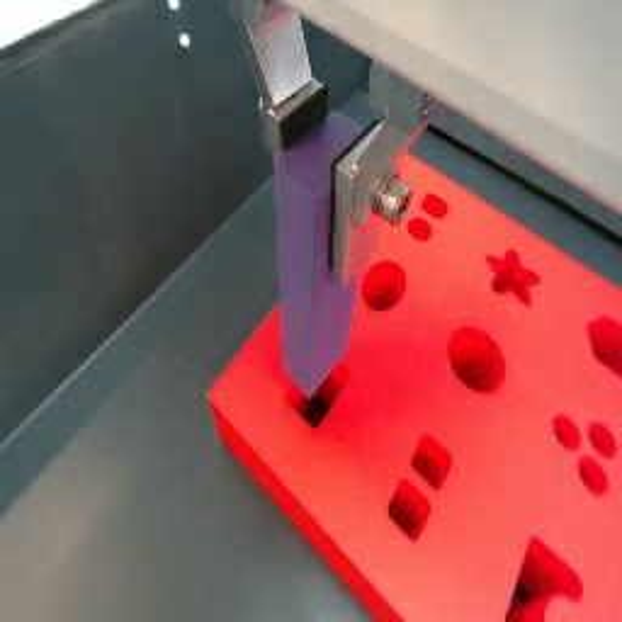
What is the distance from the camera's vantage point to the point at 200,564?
226 mm

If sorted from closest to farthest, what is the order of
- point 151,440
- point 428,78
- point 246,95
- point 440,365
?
1. point 428,78
2. point 440,365
3. point 151,440
4. point 246,95

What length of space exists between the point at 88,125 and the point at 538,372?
310 millimetres

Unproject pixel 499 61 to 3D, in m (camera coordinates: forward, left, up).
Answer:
(0.064, -0.033, 0.032)

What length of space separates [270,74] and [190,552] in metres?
0.208

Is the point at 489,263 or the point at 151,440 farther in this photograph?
the point at 489,263

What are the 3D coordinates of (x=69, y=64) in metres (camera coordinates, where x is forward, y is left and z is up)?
(0.229, 0.143, 0.113)

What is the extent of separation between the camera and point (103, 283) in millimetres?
279

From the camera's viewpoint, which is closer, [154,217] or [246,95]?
[154,217]

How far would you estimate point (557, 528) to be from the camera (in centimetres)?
19.4

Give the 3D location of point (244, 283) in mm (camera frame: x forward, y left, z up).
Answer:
(322, 51, 18)

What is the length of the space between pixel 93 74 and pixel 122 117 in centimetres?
2.6

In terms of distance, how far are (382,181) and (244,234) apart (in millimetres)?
250

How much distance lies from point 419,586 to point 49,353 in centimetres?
25.9

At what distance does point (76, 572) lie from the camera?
0.730 ft

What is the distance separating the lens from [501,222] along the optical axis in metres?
0.292

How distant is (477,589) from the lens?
18.1 cm

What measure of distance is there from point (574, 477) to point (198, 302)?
0.880 feet

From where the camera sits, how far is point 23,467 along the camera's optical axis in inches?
9.76

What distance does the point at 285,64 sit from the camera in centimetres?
12.1

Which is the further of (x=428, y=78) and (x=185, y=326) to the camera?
(x=185, y=326)

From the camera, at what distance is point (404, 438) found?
0.700 ft

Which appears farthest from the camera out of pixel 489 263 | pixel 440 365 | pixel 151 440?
pixel 489 263
